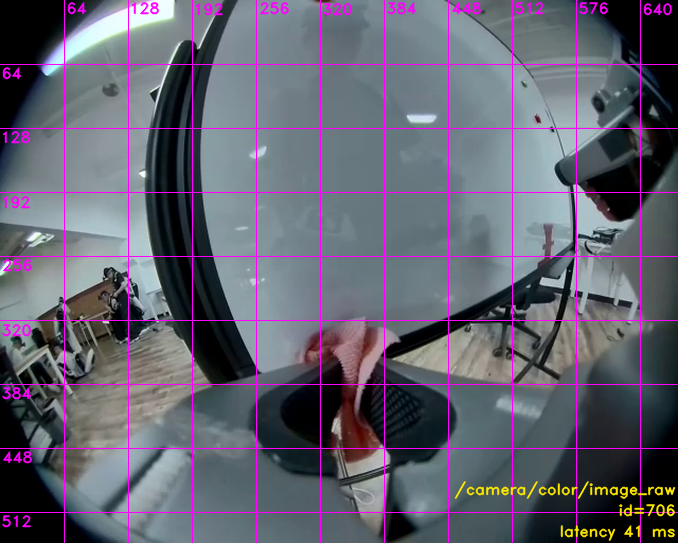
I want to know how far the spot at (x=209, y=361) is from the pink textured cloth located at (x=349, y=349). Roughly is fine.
0.10 m
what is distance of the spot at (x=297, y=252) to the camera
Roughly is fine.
0.11 m
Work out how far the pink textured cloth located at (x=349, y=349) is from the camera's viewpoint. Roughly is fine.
0.09 m
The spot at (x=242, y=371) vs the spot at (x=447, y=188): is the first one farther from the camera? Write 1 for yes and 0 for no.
0
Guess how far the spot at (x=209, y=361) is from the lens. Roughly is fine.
0.09 m
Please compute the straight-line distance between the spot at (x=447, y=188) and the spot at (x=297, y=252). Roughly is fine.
0.15 m
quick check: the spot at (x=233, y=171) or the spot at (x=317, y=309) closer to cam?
The spot at (x=233, y=171)
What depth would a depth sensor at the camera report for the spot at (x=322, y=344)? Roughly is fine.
0.11 m
